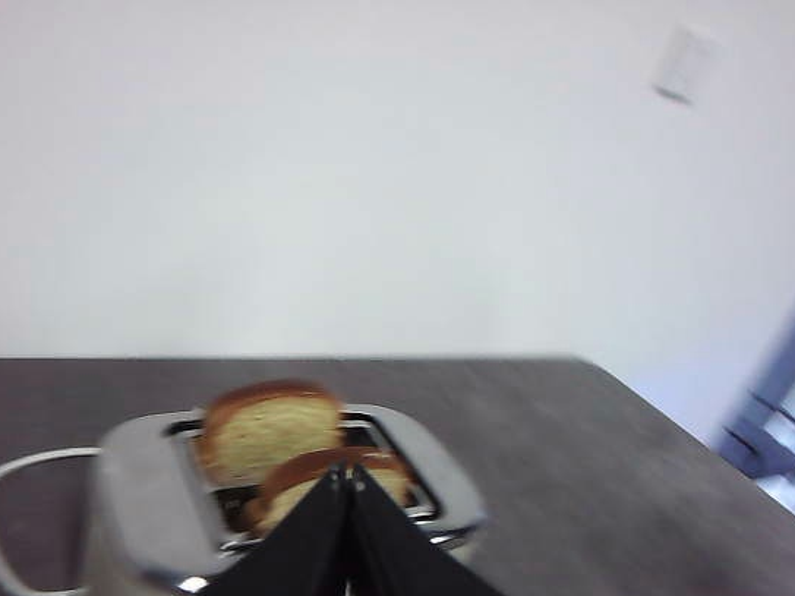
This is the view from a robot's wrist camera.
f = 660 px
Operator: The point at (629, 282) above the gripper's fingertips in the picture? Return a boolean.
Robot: true
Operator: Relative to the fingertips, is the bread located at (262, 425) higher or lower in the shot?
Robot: higher
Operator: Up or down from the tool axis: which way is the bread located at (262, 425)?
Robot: down
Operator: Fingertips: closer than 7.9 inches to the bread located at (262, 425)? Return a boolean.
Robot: false
